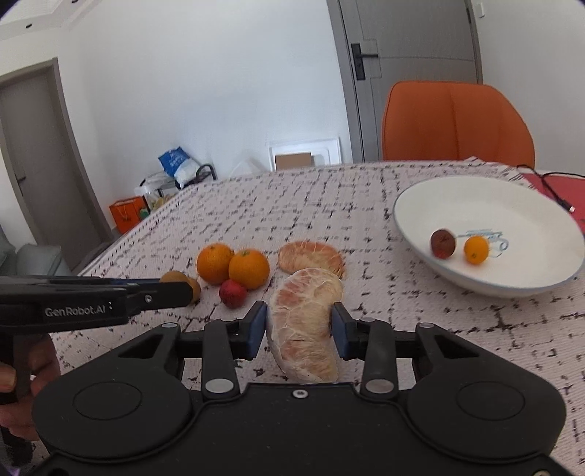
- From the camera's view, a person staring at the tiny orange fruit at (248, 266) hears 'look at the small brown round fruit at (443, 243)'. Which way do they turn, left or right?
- Right
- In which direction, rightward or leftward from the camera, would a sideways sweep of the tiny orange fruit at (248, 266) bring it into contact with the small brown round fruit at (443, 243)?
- Rightward
